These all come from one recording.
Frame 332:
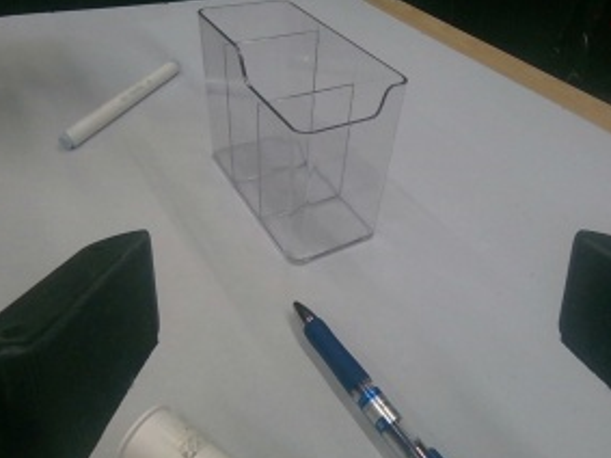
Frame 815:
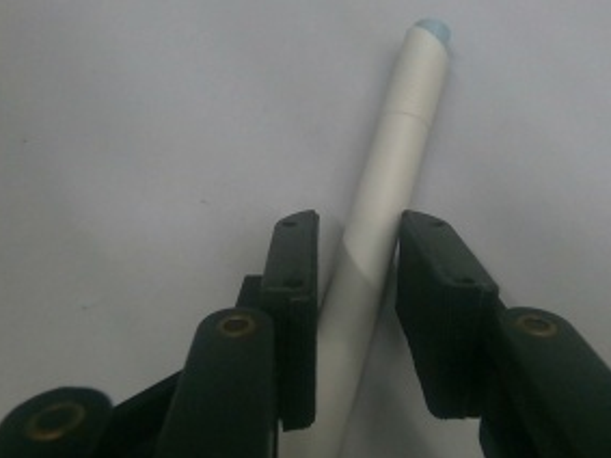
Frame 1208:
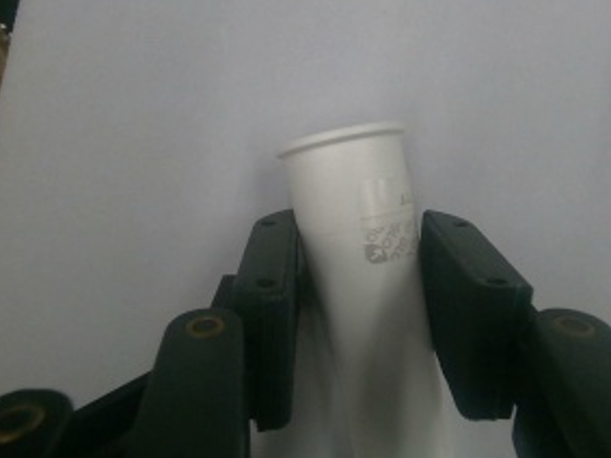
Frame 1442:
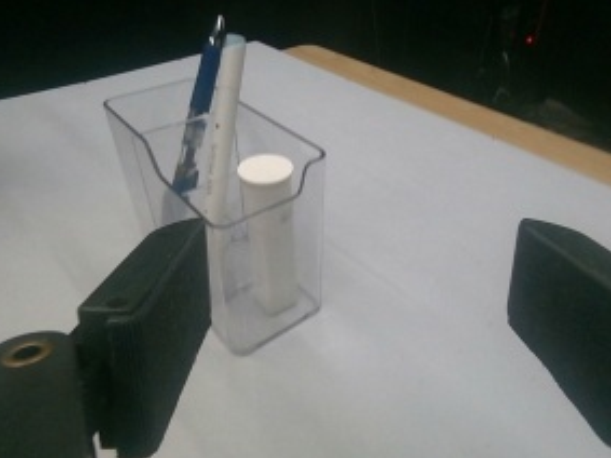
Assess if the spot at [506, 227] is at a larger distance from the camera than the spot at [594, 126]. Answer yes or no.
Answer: no
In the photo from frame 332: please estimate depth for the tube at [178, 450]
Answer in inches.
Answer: 6.5
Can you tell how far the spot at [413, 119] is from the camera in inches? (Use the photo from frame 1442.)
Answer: 18.5
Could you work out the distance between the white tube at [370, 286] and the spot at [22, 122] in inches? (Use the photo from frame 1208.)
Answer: 3.5
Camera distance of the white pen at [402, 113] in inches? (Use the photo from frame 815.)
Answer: 4.0
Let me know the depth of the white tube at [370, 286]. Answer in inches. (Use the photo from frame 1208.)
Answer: 3.3
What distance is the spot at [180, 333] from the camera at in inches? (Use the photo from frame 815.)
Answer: 4.5
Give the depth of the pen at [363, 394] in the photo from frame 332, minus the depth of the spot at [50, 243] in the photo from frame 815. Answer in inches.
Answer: 3.1
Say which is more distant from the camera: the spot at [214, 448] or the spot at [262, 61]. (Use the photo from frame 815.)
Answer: spot at [262, 61]
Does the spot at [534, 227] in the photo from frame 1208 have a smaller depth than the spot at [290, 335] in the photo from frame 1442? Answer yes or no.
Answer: yes
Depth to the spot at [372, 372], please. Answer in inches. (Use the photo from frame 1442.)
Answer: 9.5
